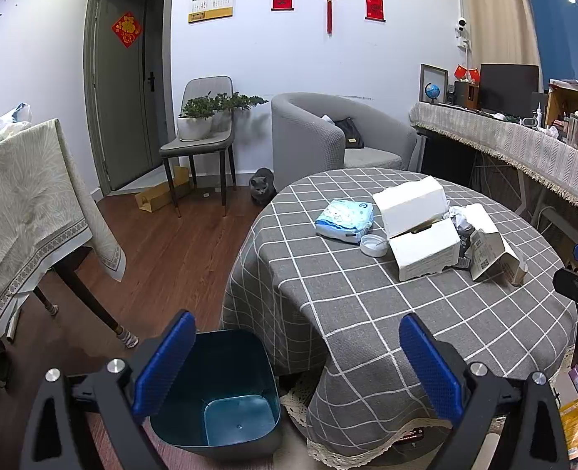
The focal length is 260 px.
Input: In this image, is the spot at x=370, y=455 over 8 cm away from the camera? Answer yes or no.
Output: Yes.
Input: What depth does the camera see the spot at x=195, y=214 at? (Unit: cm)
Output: 146.8
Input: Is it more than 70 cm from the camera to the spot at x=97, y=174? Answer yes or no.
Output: Yes.
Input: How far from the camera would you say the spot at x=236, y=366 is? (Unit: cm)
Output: 51.8
